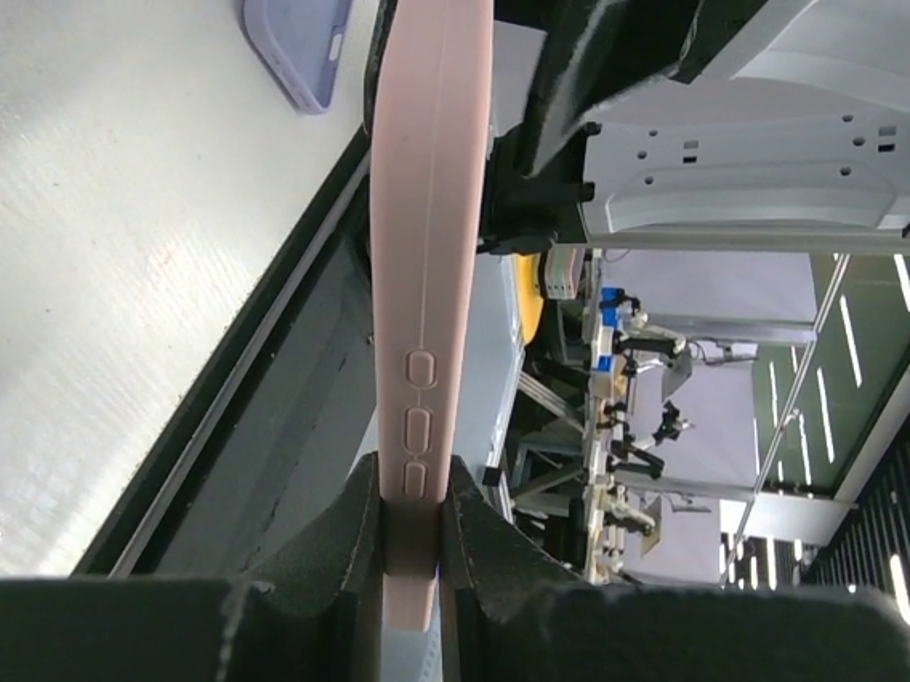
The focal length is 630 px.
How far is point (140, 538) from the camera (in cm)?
26.7
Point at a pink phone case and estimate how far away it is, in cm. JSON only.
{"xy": [428, 135], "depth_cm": 6.6}
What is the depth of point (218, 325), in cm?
30.3
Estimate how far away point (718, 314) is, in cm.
302.3
